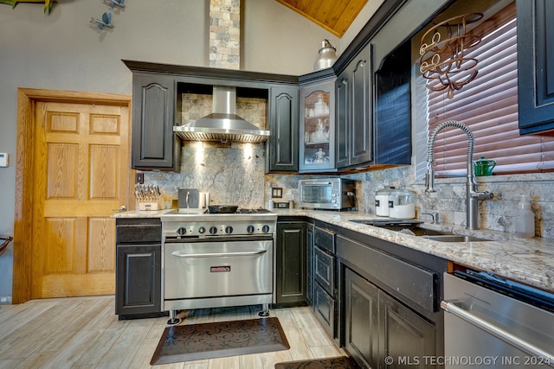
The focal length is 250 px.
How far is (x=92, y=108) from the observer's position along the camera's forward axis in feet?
9.14

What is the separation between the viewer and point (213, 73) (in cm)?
265

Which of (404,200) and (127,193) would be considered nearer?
(404,200)

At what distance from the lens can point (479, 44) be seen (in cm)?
157

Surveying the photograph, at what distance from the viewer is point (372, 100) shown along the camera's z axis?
2.00 metres

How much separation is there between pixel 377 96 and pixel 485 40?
678 millimetres

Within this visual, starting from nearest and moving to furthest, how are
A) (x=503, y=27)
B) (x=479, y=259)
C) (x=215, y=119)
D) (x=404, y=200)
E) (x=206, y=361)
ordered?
(x=479, y=259)
(x=503, y=27)
(x=206, y=361)
(x=404, y=200)
(x=215, y=119)

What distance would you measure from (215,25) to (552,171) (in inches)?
121

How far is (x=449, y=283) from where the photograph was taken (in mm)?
858

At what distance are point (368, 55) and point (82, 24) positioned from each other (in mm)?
3008

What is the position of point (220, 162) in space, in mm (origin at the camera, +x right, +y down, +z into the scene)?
(-665, -254, 2955)

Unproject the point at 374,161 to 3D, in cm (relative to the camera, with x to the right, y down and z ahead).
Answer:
(76, -18, 198)

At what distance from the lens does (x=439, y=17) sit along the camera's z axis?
1687 millimetres

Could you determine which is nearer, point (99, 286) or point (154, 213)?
point (154, 213)

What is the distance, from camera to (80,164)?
9.04ft

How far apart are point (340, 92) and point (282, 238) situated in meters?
1.55

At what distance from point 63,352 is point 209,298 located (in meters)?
1.03

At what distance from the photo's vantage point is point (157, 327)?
83.1 inches

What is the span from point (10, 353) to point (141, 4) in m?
3.39

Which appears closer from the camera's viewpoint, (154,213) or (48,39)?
(154,213)

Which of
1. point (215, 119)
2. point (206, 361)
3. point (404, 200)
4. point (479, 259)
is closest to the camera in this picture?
point (479, 259)

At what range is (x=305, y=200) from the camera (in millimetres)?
2799

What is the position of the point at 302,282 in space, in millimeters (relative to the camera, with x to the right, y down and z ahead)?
(247, 947, 2439)
